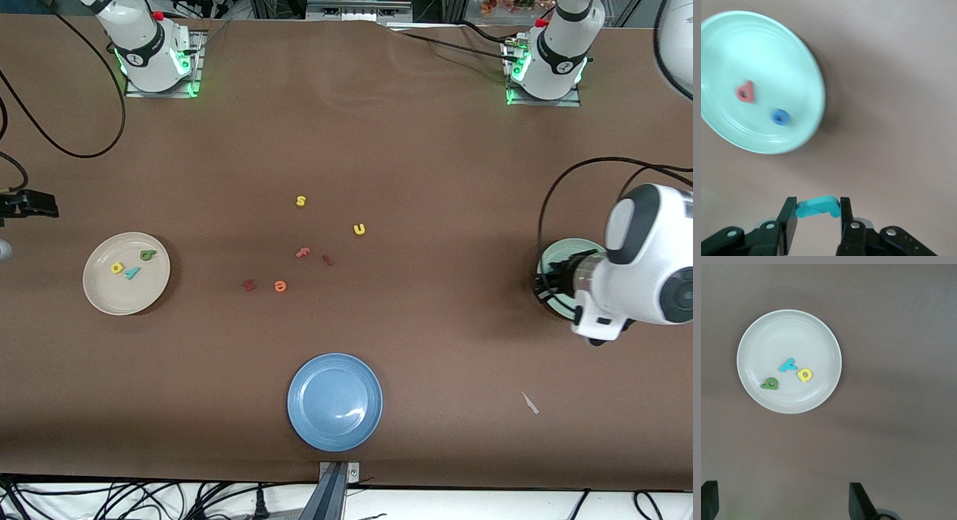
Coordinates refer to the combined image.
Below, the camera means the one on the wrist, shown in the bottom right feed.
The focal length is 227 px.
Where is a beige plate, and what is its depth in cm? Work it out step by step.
Position in the image: (817, 334)
Endpoints: (736, 361), (842, 361)
Size in pixels = 842 - 736 = 106 px
Actual size ≈ 19.9 cm
Depth = focal length · actual size / size in pixels = 227 · 19.9 / 106 = 42.6 cm
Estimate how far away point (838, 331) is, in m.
0.42
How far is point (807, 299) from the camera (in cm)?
40.6
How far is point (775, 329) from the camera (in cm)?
42.1
